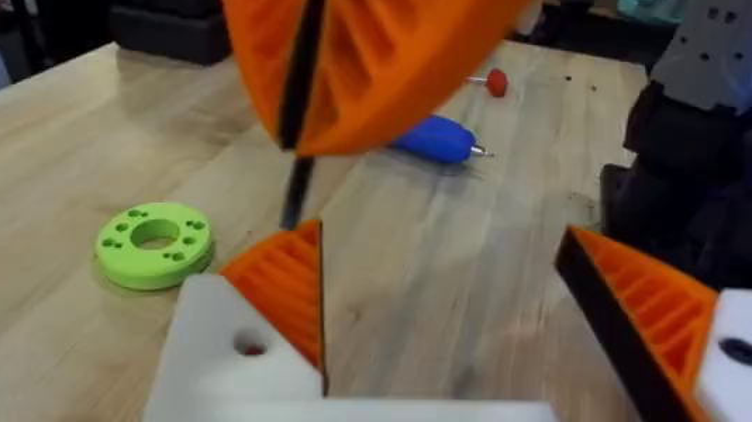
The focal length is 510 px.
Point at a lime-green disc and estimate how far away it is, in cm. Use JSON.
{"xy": [144, 265], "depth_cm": 37.8}
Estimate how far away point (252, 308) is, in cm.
14.4
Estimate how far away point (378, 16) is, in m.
0.094
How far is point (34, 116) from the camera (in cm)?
58.8
